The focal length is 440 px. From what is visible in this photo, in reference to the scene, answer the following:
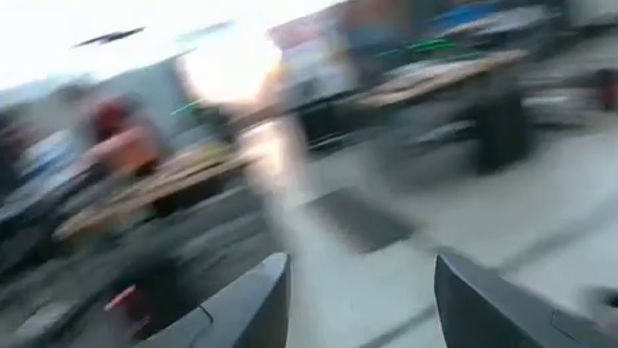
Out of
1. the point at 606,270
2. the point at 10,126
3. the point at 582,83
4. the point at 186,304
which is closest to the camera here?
the point at 606,270

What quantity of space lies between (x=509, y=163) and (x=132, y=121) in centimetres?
304.0

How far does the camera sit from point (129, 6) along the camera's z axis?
12.101ft

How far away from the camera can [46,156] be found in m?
3.28

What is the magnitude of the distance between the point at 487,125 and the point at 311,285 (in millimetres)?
1969

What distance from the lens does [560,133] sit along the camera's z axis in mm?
3940

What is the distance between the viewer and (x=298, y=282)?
3.04 metres

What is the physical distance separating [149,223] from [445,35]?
312.7 centimetres

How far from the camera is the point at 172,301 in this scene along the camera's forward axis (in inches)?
100.61

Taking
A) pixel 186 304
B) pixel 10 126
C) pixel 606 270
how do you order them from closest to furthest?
1. pixel 606 270
2. pixel 186 304
3. pixel 10 126

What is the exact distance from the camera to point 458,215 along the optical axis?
10.458ft

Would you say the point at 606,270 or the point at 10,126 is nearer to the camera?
the point at 606,270

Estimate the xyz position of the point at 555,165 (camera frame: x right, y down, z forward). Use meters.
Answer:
(1.983, -0.065, 3.403)

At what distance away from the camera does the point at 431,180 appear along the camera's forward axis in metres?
3.95

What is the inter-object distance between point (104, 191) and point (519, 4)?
4129 mm

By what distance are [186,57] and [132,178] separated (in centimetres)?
132.7

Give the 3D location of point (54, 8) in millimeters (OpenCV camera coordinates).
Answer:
(-1992, -1291, 3556)

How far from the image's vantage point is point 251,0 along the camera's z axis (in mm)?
3935

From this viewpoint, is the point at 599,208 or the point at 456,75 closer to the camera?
the point at 599,208

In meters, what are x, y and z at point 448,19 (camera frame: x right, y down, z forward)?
(1.318, -1.458, 4.130)

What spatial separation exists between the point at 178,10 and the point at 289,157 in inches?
65.99

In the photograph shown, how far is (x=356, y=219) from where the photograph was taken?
3.68 metres
